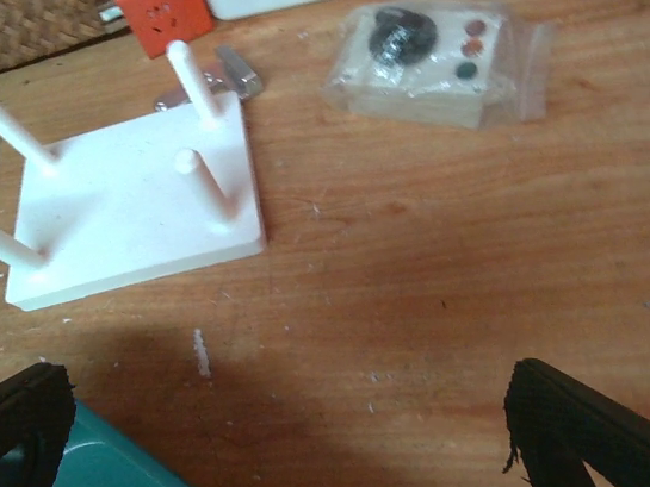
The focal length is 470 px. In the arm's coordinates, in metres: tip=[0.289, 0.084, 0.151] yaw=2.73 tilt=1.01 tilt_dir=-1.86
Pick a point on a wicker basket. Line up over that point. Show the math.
Wicker basket: at (17, 6)
Going straight down, the gripper lands at: (349, 446)
Error right in the picture: about -0.229 m
Error up in the picture: about 0.299 m
Picture right, in the arm's axes = (cos(yaw), sin(yaw)) = (cos(2.73), sin(2.73)) = (-0.916, 0.400)
Picture up, in the arm's axes = (-sin(yaw), cos(yaw)) = (-0.400, -0.916)
Move = error right * picture right + error up * picture up = -0.229 * (-0.916, 0.400) + 0.299 * (-0.400, -0.916) = (0.090, -0.365) m
Goal = tip + move = (0.289, 0.084) + (0.090, -0.365) = (0.379, -0.281) m
Length of the move = sqrt(0.090^2 + (-0.365)^2) = 0.376 m
Lined up to begin with (within 0.02 m)? 0.376 >= 0.02, so no
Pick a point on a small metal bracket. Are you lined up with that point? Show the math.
Small metal bracket: at (231, 74)
Going straight down, the gripper lands at: (349, 446)
Error right in the picture: about -0.066 m
Error up in the picture: about 0.234 m
Picture right, in the arm's axes = (cos(yaw), sin(yaw)) = (cos(2.73), sin(2.73)) = (-0.916, 0.400)
Picture up, in the arm's axes = (-sin(yaw), cos(yaw)) = (-0.400, -0.916)
Move = error right * picture right + error up * picture up = -0.066 * (-0.916, 0.400) + 0.234 * (-0.400, -0.916) = (-0.033, -0.241) m
Goal = tip + move = (0.289, 0.084) + (-0.033, -0.241) = (0.256, -0.157) m
Length of the move = sqrt((-0.033)^2 + (-0.241)^2) = 0.243 m
Lined up (within 0.02 m)? 0.243 >= 0.02, so no
